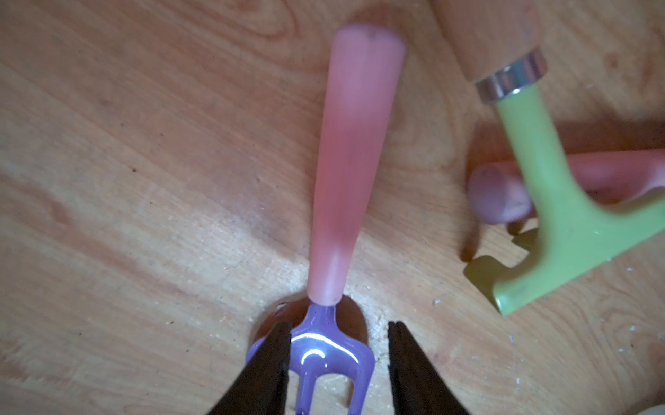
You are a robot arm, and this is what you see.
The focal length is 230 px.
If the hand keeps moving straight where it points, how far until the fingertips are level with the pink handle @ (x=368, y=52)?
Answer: roughly 2.6 cm
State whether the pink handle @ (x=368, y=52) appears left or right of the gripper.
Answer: right
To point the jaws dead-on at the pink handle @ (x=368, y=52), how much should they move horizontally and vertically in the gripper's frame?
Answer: 1.0 cm to the right and 9.4 cm up
